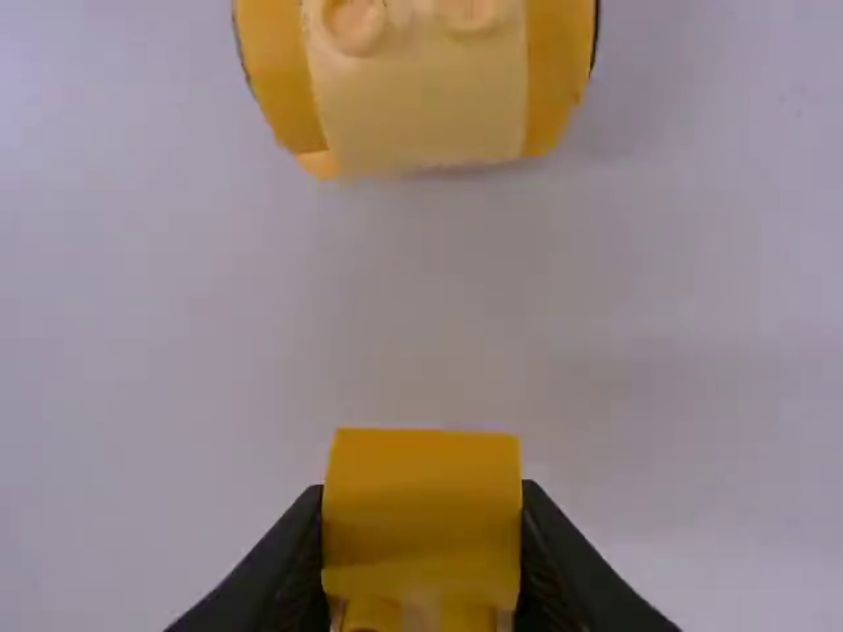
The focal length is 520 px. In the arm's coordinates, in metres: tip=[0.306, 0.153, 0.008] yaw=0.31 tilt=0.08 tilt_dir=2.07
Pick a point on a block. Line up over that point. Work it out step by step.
Block: pixel (423, 514)
Spot straight below the gripper: (426, 511)
Gap right in the image ≈ 0.000 m
Gap up in the image ≈ 0.009 m
Image right, in the arm's axes = (cos(yaw), sin(yaw)) = (cos(0.31), sin(0.31)) = (0.952, 0.305)
Image up, in the arm's axes = (-sin(yaw), cos(yaw)) = (-0.305, 0.952)
Move = gap right * image right + gap up * image up = 0.000 * (0.952, 0.305) + 0.009 * (-0.305, 0.952) = (-0.003, 0.009) m
Goal = tip + move = (0.306, 0.153) + (-0.003, 0.009) = (0.303, 0.162) m
Length of the move = sqrt((-0.003)^2 + 0.009^2) = 0.009 m
Lined up before moving (within 0.02 m)? 0.009 < 0.02, so yes
